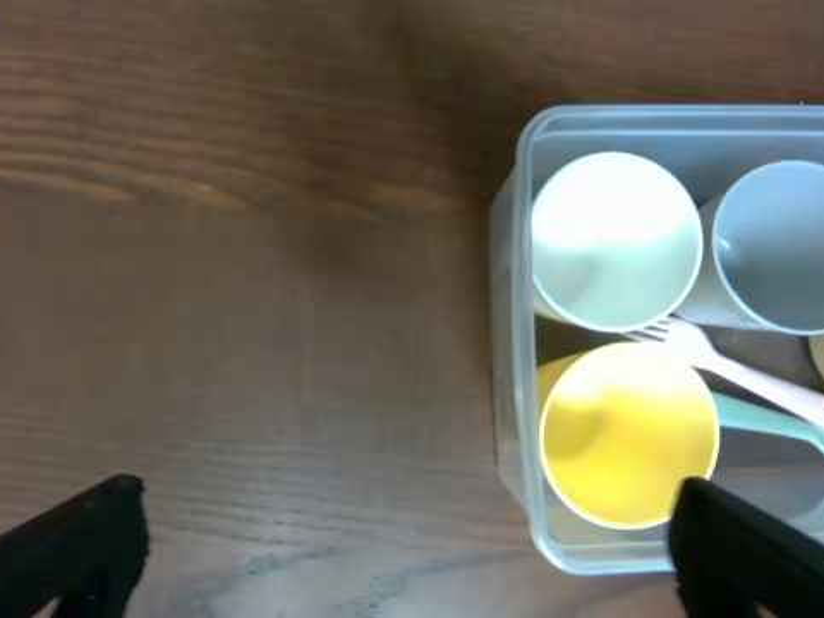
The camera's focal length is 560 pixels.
How far must the jaws travel forward to reach the level of the yellow bowl @ (x=630, y=428)? Answer in cm. A rough figure will do. -> 14 cm
How far sideways must you move the gripper to be aligned with the white fork @ (x=814, y=405)? Answer in cm. A rough figure will do. -> right: 23 cm
Does the TCP fall short of the white fork @ (x=814, y=405) after 30 cm along its heading? -> no
